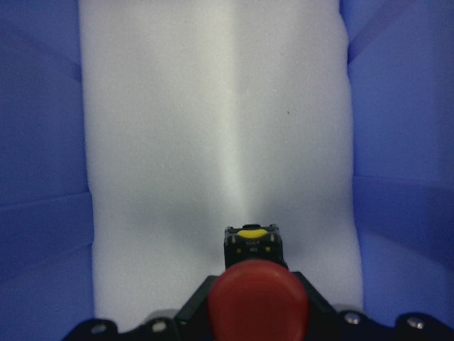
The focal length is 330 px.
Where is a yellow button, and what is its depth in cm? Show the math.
Location: (246, 234)
Endpoints: (237, 234), (266, 233)
Span in pixels = √((266 − 237)² + (234 − 233)²) = 29 px
Physical span ≈ 1.3 cm
Distance from the camera = focal length × physical span / span in pixels = 330 × 1.3 / 29 = 14.8 cm
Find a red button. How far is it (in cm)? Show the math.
Location: (257, 300)
Endpoints: (208, 300), (308, 300)
Span in pixels = 308 − 208 = 100 px
Physical span ≈ 3.6 cm
Distance from the camera = focal length × physical span / span in pixels = 330 × 3.6 / 100 = 11.9 cm
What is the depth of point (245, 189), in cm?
21.7
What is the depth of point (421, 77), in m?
0.14
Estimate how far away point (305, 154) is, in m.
0.22
